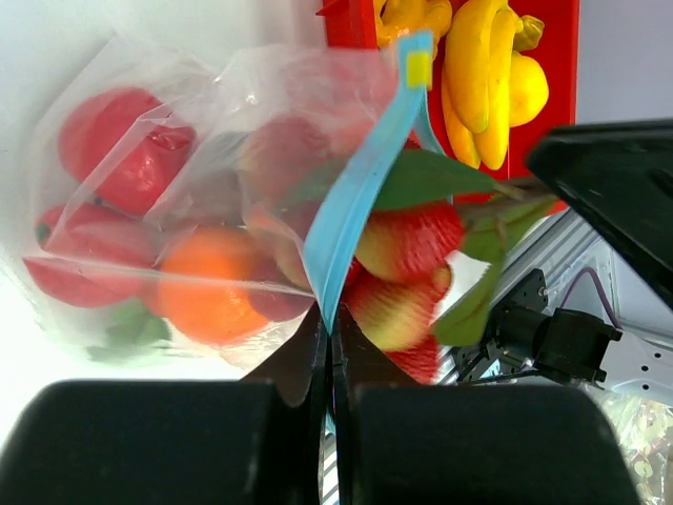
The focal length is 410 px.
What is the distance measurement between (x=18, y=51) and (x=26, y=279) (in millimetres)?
144

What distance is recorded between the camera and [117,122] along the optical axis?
0.882 feet

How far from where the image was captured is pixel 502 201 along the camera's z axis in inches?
6.18

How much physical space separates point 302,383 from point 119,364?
29.1 centimetres

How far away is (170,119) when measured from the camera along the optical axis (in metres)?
0.30

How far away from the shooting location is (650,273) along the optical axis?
13.8 cm

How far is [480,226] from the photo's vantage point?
0.514ft

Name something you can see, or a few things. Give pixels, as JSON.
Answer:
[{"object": "light blue zipper", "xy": [363, 189]}]

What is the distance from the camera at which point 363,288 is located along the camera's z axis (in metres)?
0.16

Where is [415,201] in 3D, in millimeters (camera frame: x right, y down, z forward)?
(27, -19, 142)

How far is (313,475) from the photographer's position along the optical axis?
6.4 centimetres

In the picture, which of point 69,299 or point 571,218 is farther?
point 571,218

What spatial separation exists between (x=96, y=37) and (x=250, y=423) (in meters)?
0.33

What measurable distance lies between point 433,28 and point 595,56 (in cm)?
34.3

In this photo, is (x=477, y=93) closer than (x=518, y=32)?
Yes

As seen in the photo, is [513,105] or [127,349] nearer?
[127,349]

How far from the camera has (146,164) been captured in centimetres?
27.6

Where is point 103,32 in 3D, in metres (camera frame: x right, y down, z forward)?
(-0.158, -0.151, 0.273)
